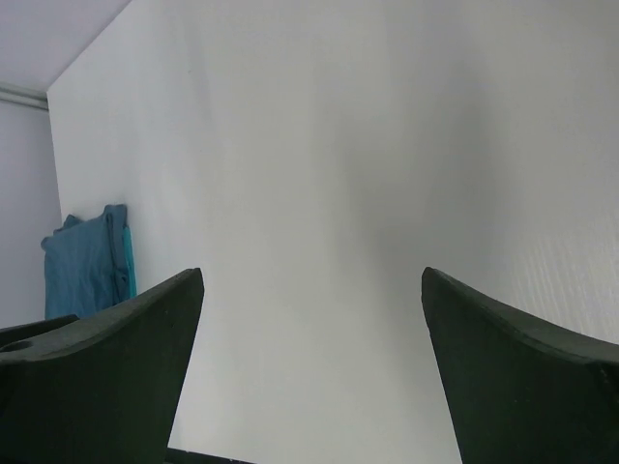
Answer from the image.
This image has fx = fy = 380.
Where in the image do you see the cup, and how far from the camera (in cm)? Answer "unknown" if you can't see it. unknown
Is there a teal shirt in this image? Yep
